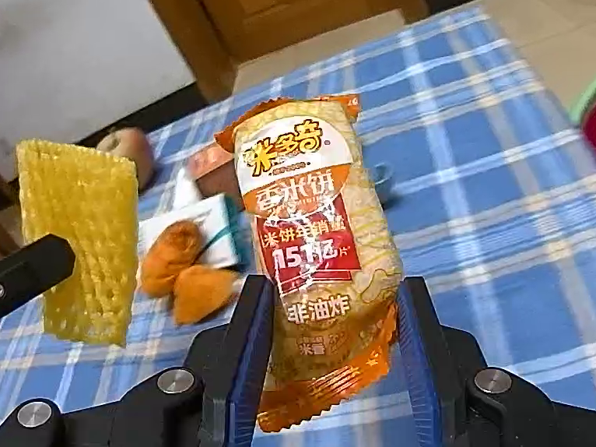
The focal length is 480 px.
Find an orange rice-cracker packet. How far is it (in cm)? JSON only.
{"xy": [324, 248], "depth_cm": 12.1}
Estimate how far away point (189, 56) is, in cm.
185.5
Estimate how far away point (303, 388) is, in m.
0.113
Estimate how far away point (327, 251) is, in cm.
12.1
